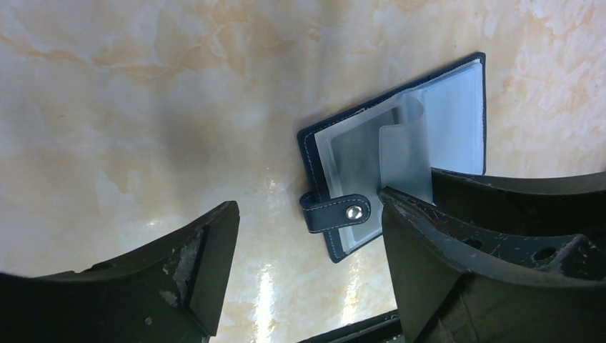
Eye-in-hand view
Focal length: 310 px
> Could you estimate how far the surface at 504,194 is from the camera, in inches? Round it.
6 in
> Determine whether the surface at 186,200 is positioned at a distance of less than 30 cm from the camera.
yes
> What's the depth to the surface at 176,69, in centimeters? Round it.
14 cm
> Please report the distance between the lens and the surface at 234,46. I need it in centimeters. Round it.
15 cm
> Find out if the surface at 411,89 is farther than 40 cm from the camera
no
